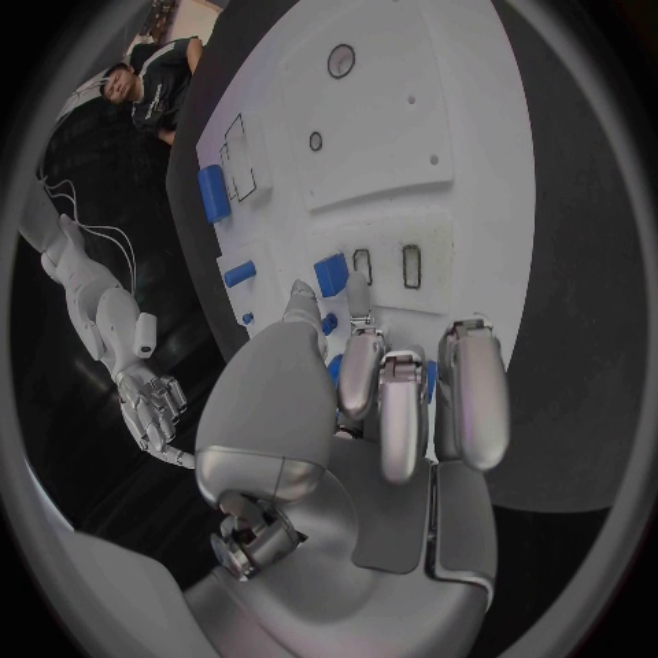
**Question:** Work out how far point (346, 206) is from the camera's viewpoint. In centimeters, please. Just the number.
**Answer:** 13.0

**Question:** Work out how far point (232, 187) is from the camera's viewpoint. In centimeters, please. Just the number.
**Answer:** 17.6

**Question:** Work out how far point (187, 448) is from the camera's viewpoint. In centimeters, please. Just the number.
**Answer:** 66.0

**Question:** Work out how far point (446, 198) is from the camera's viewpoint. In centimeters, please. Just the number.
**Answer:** 8.9

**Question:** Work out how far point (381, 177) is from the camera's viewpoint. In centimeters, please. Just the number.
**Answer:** 10.0

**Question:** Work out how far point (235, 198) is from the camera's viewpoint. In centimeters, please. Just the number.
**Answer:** 19.7

